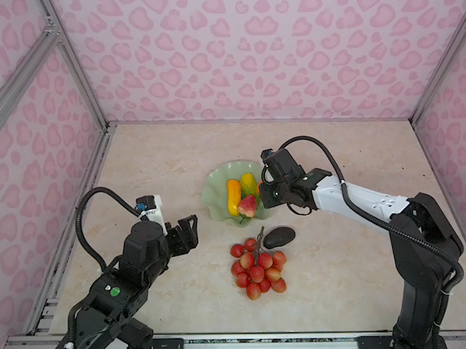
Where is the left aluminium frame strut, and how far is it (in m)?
(48, 35), 0.909 m
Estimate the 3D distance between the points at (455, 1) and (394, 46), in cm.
19.0
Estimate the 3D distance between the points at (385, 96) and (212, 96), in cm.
63.3
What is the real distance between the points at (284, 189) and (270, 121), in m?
0.522
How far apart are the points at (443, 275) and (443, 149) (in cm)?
75.7
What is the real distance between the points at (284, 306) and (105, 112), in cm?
92.4
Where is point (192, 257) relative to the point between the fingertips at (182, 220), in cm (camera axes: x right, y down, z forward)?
0.6, 12.4, 11.0
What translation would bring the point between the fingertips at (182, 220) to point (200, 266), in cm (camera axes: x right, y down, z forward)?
3.2, 14.3, 9.3
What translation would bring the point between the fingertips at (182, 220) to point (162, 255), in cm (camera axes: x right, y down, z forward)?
-0.4, 2.5, -18.4
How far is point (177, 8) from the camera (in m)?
0.943
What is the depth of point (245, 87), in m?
1.156
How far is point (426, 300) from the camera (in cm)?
54.9
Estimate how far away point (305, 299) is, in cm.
83.2
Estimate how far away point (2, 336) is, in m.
0.763
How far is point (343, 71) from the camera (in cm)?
111.3
